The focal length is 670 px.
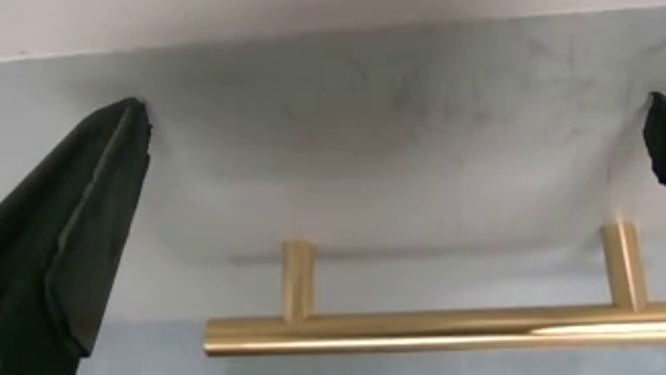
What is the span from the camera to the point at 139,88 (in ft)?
0.413

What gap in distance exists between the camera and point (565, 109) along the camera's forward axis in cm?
13.0

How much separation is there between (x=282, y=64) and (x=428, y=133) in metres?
0.036

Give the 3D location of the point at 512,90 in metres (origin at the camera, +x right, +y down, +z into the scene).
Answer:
(0.034, -0.019, 0.126)

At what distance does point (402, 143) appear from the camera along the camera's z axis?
0.142 m

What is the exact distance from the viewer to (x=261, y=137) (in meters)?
0.141

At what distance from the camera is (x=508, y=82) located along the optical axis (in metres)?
0.124

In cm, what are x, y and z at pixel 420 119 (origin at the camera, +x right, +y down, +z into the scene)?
(1.7, -1.4, 13.4)

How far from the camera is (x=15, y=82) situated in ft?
0.411

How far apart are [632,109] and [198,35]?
0.084 metres

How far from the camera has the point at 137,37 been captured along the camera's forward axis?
117 millimetres

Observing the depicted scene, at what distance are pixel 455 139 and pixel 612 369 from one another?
0.541 metres

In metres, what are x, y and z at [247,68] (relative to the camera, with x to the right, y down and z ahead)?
(-0.016, -0.022, 0.121)

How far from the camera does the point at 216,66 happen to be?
0.121 m

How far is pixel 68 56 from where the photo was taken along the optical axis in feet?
0.390
